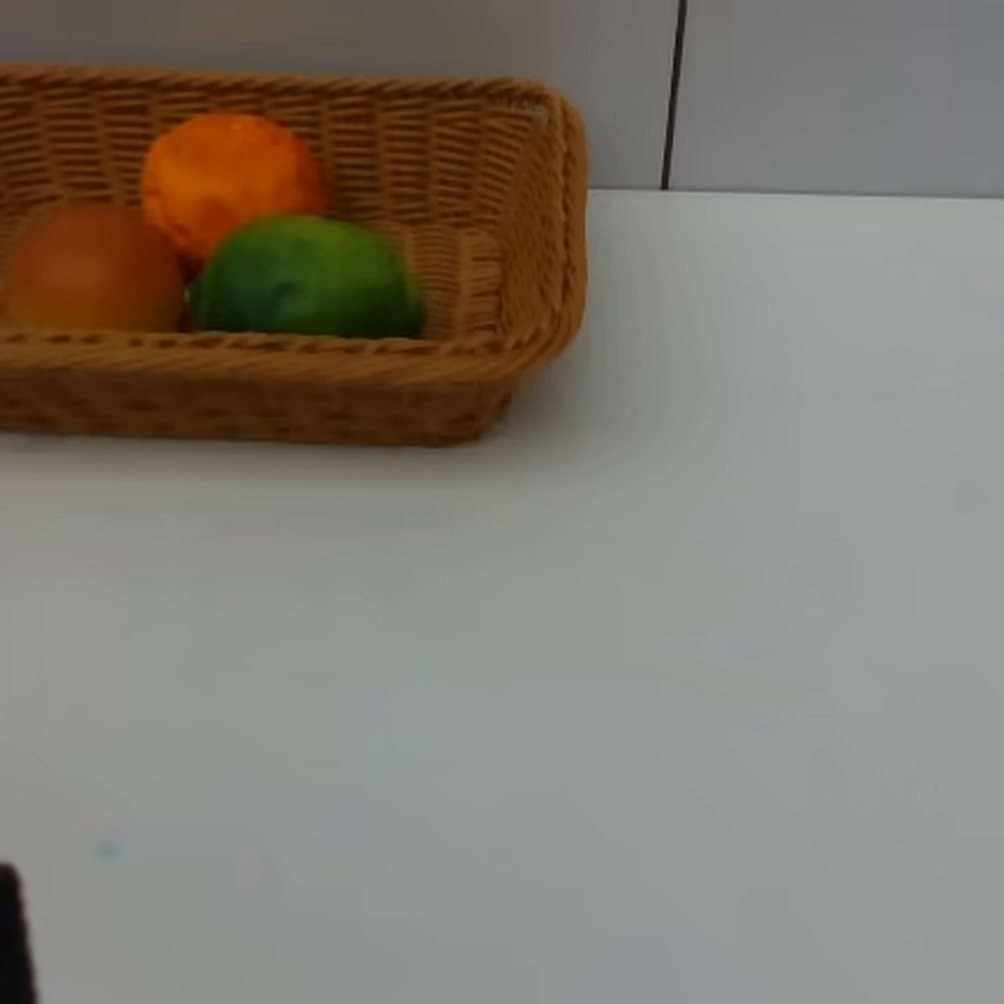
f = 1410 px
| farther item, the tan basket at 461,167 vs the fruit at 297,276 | The tan basket |
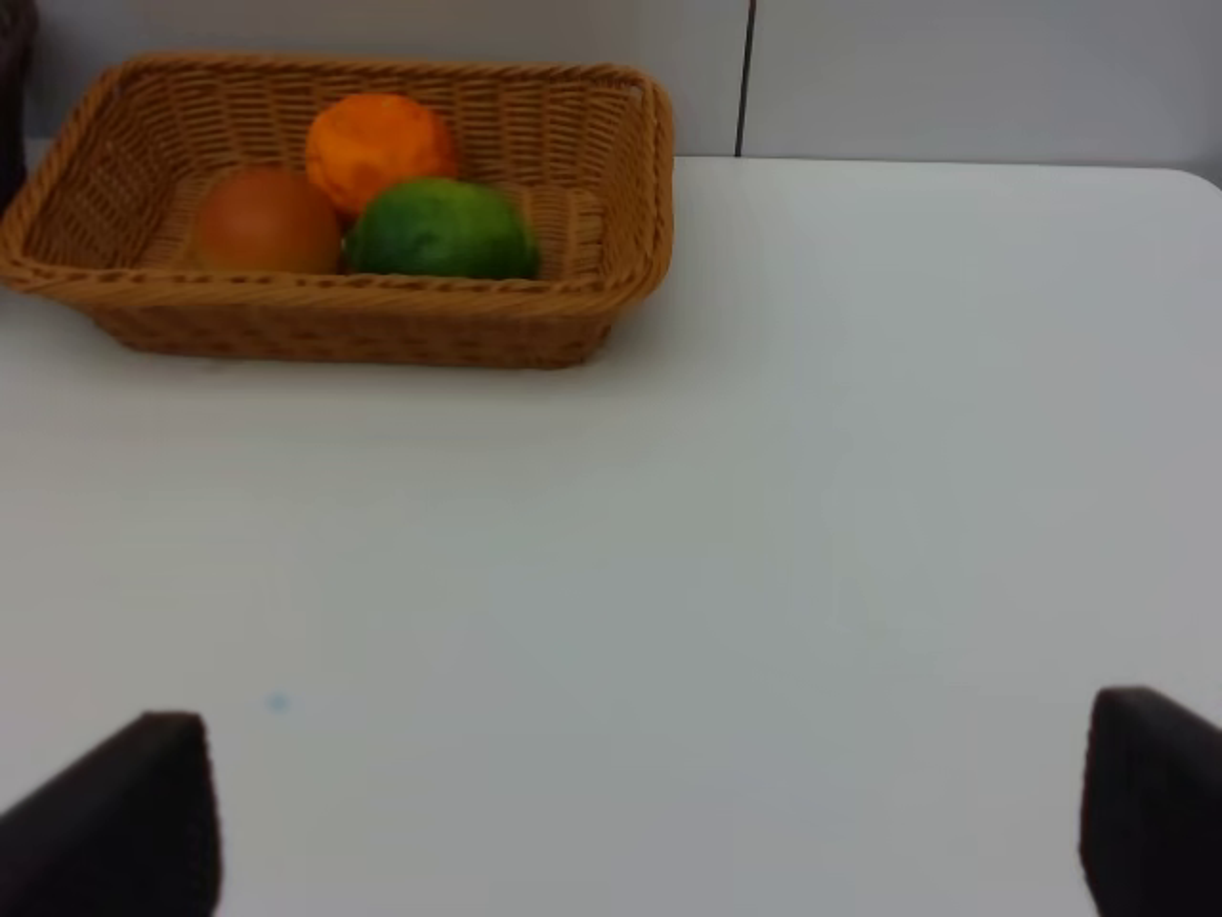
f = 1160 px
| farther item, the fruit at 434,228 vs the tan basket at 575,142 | The tan basket |
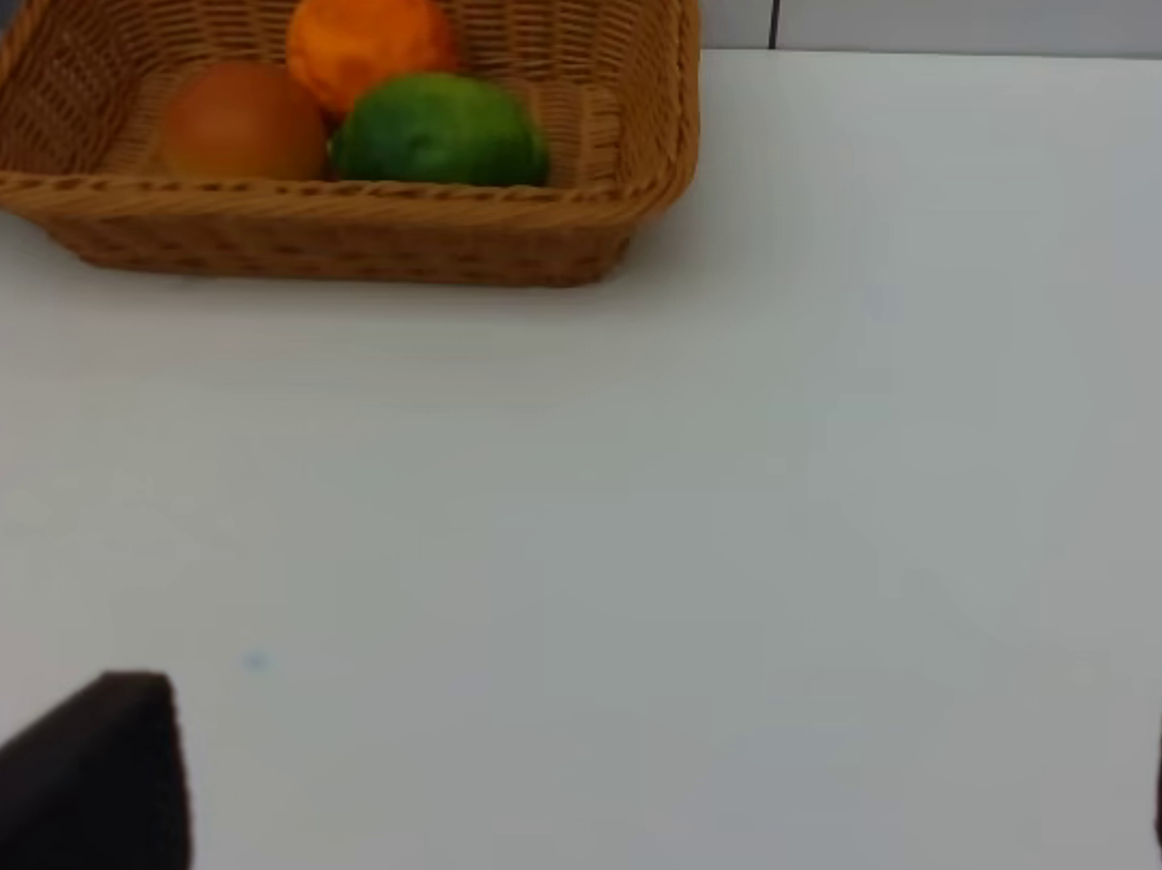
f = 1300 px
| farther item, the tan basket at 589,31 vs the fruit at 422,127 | The tan basket |
